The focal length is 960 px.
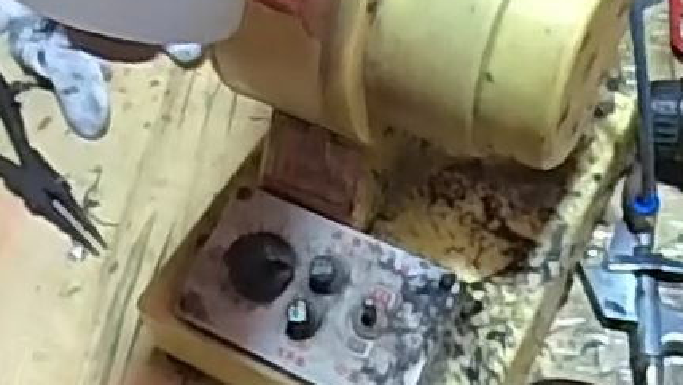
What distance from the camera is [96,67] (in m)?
0.589

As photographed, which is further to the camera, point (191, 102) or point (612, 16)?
point (191, 102)

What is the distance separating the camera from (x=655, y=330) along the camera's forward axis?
453 millimetres

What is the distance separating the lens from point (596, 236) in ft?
1.649

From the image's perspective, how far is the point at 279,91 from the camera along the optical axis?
0.383 metres

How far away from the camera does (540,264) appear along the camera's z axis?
43.3 cm

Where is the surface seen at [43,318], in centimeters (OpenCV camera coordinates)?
(-15.3, 6.4, 52.1)

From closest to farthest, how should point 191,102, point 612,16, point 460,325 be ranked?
point 612,16 → point 460,325 → point 191,102

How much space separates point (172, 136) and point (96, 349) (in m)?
0.135

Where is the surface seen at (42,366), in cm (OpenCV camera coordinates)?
(-14.8, 8.6, 50.3)

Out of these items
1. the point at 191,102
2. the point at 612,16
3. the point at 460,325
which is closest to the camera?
the point at 612,16

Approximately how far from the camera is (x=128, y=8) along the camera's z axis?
0.764 feet

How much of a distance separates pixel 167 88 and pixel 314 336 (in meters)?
0.241

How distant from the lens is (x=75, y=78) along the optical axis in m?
0.588

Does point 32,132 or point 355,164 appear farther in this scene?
point 32,132

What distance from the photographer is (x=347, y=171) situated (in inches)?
17.15

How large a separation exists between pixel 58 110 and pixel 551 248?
0.326 meters

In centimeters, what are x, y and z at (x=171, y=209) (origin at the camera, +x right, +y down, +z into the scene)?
(-9.4, 0.8, 54.7)

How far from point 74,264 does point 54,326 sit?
0.121 ft

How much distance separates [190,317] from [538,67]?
0.200 metres

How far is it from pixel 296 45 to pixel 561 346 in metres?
0.216

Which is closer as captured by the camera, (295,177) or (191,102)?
(295,177)

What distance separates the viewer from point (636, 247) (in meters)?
0.482
